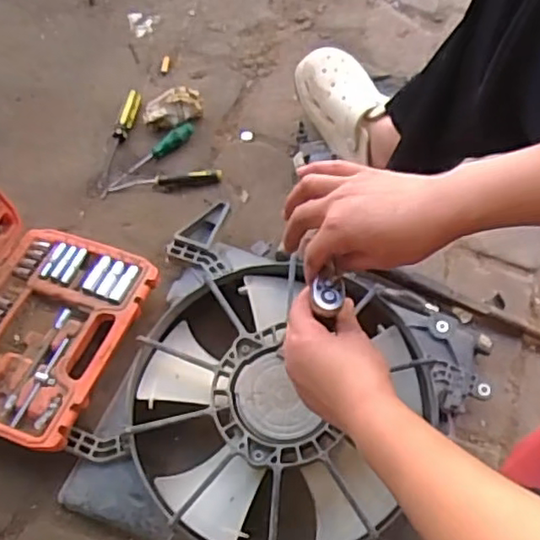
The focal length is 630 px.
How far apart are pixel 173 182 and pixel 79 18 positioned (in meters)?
0.377

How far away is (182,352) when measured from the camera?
2.359ft

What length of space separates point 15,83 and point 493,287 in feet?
2.468

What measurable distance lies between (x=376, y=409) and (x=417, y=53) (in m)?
0.755

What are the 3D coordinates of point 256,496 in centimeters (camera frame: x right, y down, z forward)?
(-1.4, 23.1, 63.4)

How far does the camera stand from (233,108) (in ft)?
3.175

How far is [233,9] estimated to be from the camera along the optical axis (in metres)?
1.061

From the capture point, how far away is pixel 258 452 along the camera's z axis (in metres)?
0.630

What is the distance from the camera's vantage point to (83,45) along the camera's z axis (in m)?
1.026

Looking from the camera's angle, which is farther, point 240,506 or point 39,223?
point 39,223

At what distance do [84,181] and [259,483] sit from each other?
19.65 inches

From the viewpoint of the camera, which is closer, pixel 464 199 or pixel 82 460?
pixel 464 199

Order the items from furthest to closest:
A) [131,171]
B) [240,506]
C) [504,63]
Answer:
[131,171] > [240,506] > [504,63]

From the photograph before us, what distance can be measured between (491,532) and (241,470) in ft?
1.228

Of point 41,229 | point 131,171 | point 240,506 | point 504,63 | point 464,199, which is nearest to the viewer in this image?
point 464,199

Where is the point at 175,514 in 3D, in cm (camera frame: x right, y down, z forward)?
(-9.3, 24.0, 61.2)

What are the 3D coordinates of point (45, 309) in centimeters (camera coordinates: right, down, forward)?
(-27.3, 4.9, 77.8)

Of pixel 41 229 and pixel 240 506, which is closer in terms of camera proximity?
pixel 240 506

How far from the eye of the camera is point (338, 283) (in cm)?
50.6

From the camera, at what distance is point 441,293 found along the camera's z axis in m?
0.790

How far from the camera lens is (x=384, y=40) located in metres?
1.041

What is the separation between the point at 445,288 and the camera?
2.592ft

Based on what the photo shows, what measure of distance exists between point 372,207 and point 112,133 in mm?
588
